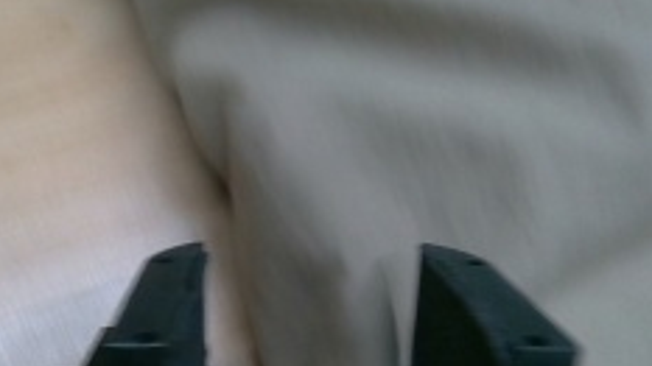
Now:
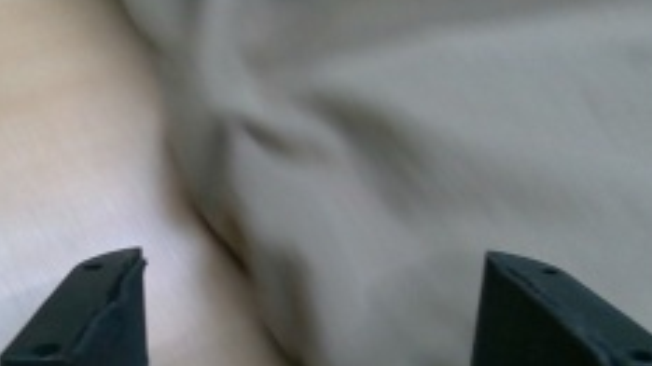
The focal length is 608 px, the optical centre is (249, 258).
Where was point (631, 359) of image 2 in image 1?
on the gripper
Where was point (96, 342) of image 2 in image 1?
on the gripper
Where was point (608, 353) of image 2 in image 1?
on the gripper
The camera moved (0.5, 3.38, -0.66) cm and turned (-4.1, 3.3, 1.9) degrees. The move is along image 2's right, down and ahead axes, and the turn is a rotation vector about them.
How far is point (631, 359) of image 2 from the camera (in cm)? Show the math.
Same point in image 1: it moves with the camera, so can't triangulate
Depth ≈ 6.8 cm
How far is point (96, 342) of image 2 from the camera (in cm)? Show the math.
Same point in image 1: it moves with the camera, so can't triangulate
Depth ≈ 7.4 cm
